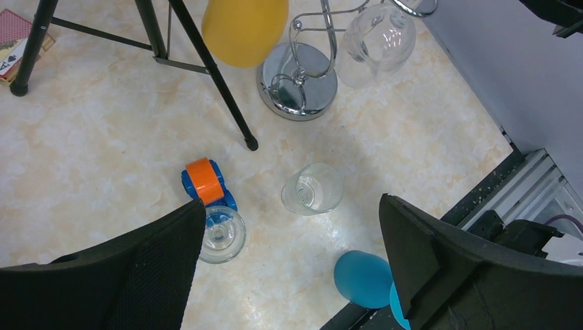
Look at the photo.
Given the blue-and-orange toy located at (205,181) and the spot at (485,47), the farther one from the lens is the spot at (485,47).
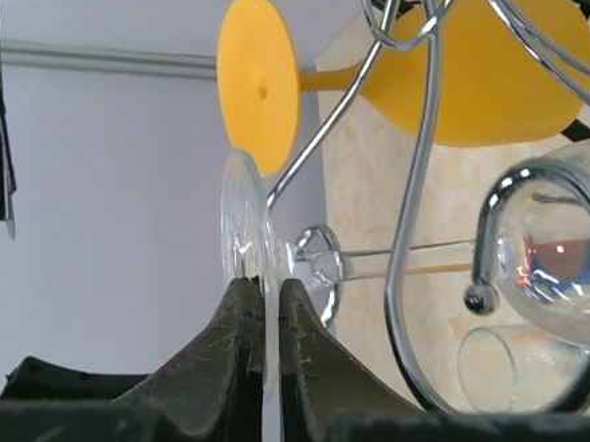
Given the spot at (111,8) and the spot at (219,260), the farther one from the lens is the spot at (219,260).
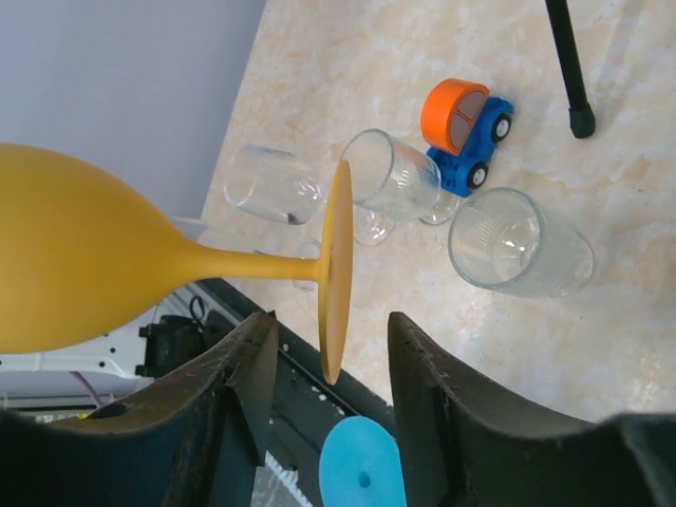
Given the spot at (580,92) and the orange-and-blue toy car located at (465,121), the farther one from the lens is the orange-and-blue toy car located at (465,121).
